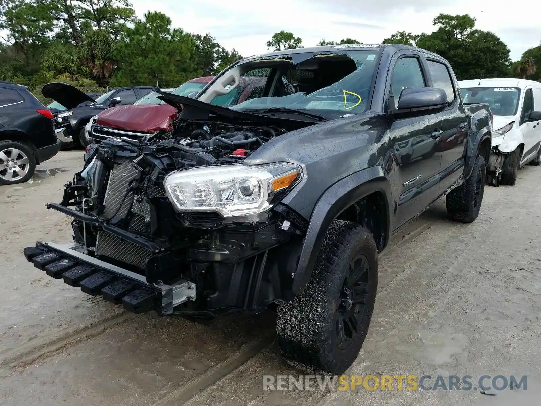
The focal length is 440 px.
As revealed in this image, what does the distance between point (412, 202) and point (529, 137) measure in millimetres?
6079

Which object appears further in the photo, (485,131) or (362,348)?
(485,131)

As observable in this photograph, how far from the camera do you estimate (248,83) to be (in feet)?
13.1

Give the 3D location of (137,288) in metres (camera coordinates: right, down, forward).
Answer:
(-0.67, 0.43, 2.22)

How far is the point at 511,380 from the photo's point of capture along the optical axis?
255 centimetres

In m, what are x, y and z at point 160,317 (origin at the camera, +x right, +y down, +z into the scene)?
(-0.81, 0.84, 3.23)

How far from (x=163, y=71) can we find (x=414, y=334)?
29.1 meters

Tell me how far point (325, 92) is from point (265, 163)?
1.40 meters

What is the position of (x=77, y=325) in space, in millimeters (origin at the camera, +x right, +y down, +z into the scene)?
(-1363, 864, 3107)

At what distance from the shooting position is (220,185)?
2025mm

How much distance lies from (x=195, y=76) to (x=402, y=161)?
1236 inches

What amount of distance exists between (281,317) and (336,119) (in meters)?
1.28

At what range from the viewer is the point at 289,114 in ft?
10.3

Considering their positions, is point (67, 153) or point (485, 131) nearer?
point (485, 131)

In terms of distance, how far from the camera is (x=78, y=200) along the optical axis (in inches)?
113

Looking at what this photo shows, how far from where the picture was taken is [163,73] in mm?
29141

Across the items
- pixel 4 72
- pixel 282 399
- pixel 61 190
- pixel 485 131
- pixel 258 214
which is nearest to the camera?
pixel 258 214

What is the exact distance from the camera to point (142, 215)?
2.45 m

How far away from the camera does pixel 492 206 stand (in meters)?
6.39

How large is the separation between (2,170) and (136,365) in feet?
20.7

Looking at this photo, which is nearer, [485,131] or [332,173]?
[332,173]

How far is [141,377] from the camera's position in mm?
2568

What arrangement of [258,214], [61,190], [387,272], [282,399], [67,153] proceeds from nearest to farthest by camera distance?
[258,214] → [282,399] → [387,272] → [61,190] → [67,153]
